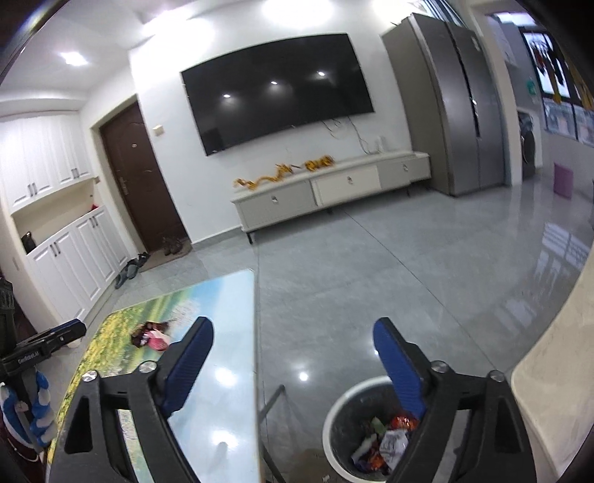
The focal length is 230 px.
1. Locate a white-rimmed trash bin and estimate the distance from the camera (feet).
(353, 405), 1.4 ft
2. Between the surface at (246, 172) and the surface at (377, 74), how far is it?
About 5.4 ft.
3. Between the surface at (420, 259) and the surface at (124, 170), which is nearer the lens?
I'd say the surface at (420, 259).
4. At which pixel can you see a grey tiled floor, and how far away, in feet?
(408, 268), 3.7 ft
